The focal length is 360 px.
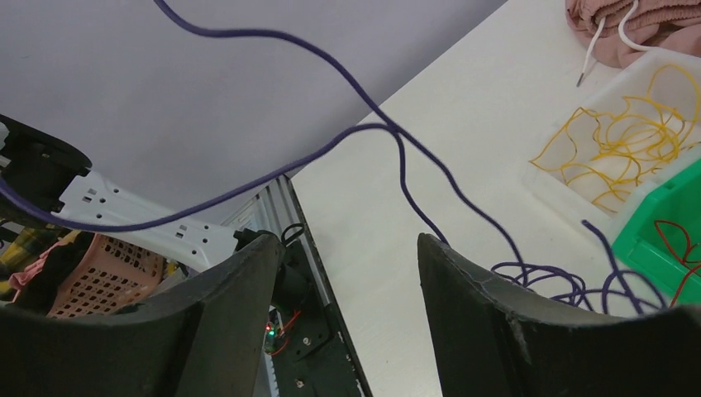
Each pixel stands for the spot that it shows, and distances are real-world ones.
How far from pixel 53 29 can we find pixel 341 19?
44.5 centimetres

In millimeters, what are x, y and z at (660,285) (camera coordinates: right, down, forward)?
(261, 72, 296)

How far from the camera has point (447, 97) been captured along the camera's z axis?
62.3 cm

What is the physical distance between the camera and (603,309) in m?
0.334

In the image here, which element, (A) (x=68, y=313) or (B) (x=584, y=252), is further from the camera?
(A) (x=68, y=313)

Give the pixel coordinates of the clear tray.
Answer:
(555, 194)

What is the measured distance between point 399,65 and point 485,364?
72.9cm

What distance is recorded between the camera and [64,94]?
22.51 inches

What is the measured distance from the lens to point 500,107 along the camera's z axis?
543 mm

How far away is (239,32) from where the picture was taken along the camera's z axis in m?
0.604

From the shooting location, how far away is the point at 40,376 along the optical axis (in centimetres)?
4.1

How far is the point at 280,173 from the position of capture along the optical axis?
30.31 inches

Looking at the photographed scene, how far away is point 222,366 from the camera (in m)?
0.086

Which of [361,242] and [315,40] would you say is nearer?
[361,242]

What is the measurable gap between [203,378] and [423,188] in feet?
1.602

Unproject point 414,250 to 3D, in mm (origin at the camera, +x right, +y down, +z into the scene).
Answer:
(90, 69, 489)

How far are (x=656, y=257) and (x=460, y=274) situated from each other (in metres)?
0.304

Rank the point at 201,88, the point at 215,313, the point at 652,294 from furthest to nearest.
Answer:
the point at 201,88
the point at 652,294
the point at 215,313
